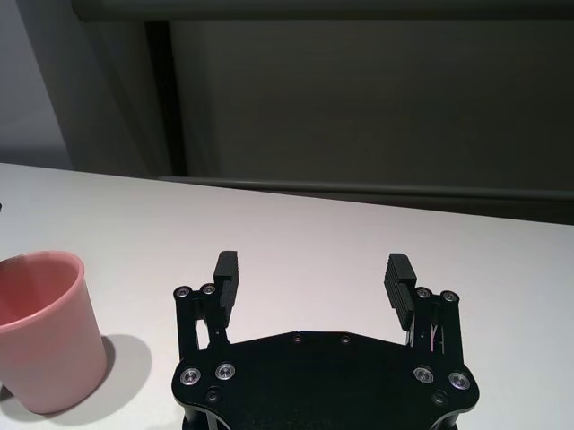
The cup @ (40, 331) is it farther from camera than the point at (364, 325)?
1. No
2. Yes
1
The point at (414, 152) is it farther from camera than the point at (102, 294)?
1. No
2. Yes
2
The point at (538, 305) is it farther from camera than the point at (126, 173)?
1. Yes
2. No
2
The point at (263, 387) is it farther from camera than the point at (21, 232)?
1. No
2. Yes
1
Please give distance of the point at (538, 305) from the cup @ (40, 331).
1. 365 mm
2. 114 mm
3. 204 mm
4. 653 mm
1
